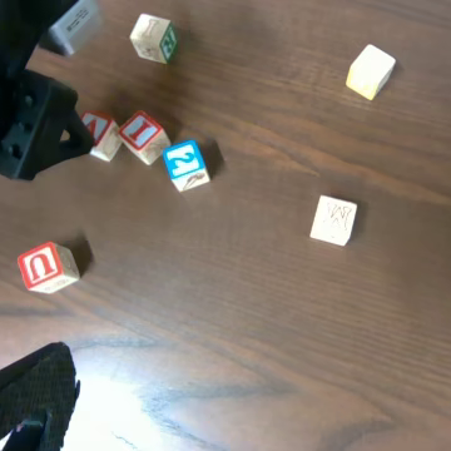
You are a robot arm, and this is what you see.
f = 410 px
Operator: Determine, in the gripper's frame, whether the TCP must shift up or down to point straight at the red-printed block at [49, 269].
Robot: down
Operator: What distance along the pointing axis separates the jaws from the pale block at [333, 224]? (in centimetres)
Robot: 22 centimeters
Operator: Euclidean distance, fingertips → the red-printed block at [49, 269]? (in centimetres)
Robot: 28 centimeters
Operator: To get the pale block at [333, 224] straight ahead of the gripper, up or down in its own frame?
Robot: down
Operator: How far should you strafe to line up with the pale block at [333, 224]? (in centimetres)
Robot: 5 centimeters right
